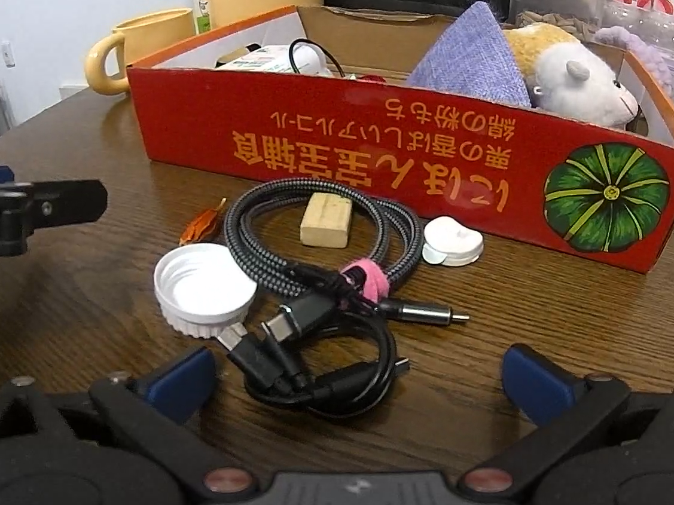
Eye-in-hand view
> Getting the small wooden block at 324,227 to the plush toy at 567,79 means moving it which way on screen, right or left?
right
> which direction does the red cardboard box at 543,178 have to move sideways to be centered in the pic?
left
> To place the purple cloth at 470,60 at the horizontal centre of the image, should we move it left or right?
left
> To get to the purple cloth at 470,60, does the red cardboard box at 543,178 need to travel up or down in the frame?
up
